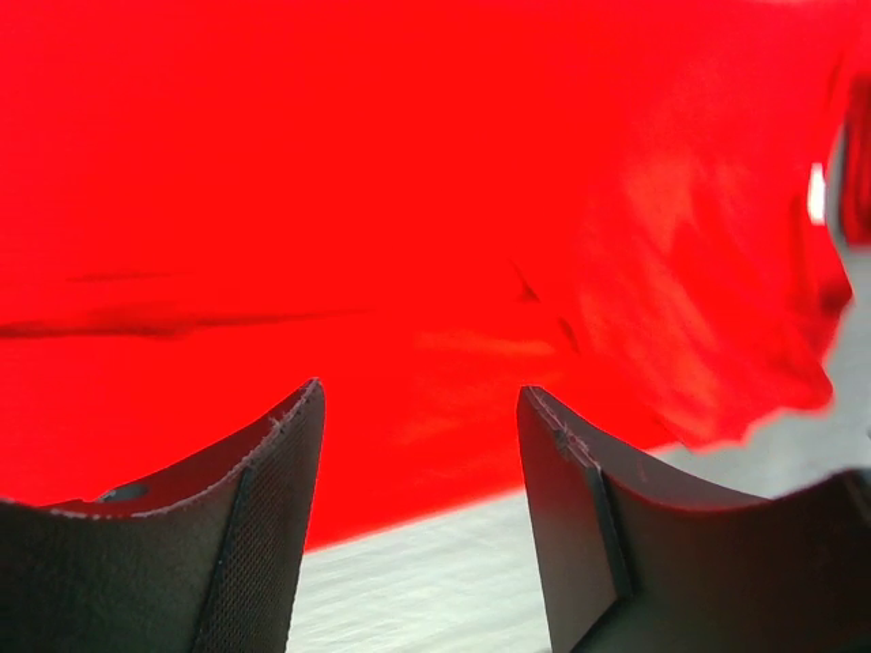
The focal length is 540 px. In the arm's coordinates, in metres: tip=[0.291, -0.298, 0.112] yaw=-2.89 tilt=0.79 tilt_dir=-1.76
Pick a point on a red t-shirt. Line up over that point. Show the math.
Red t-shirt: at (408, 204)
Going straight down, the gripper lands at: (343, 338)
Error right in the image ≈ 0.029 m
Error up in the image ≈ 0.057 m
Image right, in the arm's axes = (cos(yaw), sin(yaw)) = (cos(-2.89), sin(-2.89)) = (-0.969, -0.249)
Image up, in the arm's axes = (-sin(yaw), cos(yaw)) = (0.249, -0.969)
Move = error right × image right + error up × image up = 0.029 × (-0.969, -0.249) + 0.057 × (0.249, -0.969) = (-0.014, -0.062) m
Target = tip + move = (0.291, -0.298) + (-0.014, -0.062) = (0.277, -0.360) m
Distance to move = √((-0.014)² + (-0.062)²) = 0.064 m
Already lined up (within 0.02 m)? 0.064 ≥ 0.02, so no
